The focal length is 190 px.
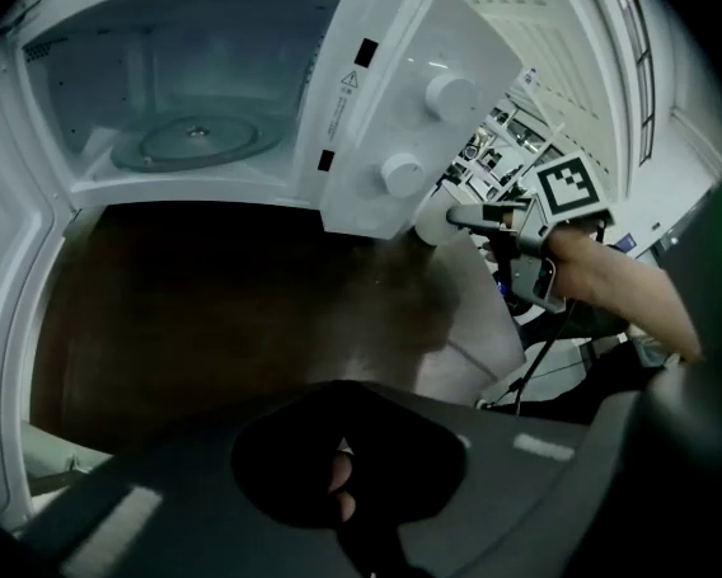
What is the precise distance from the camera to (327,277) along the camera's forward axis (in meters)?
0.20

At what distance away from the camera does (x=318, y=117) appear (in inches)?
5.10

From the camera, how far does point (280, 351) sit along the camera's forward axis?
0.14m

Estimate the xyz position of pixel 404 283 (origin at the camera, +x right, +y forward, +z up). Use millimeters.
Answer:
(56, 242, 7)

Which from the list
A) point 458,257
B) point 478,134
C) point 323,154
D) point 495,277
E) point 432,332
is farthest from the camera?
point 478,134

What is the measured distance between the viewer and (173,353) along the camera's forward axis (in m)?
0.10

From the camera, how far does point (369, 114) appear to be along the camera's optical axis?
0.12 m

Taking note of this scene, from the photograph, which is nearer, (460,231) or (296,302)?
(296,302)

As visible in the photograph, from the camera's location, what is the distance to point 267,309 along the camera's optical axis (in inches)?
6.07

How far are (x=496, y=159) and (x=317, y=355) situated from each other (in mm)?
2500

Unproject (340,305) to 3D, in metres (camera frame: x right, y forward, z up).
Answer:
(-0.021, 0.187, -0.016)

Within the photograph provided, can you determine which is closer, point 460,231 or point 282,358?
point 282,358

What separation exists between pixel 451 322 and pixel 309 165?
0.25m

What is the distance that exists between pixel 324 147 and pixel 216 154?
13.5 centimetres

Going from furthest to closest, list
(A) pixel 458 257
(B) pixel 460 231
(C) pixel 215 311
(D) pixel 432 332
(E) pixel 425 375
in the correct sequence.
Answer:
(B) pixel 460 231 → (A) pixel 458 257 → (D) pixel 432 332 → (E) pixel 425 375 → (C) pixel 215 311

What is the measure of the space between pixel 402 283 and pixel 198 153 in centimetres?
29.8

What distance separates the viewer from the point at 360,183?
16.7 cm

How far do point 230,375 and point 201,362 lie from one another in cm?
2.5

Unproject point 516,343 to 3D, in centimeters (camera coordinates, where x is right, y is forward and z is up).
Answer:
(28.6, 29.8, -9.7)

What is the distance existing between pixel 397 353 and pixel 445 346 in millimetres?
74

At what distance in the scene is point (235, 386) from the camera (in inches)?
4.55

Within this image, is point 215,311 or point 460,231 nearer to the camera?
point 215,311

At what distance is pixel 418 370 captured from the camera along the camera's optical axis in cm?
19.0
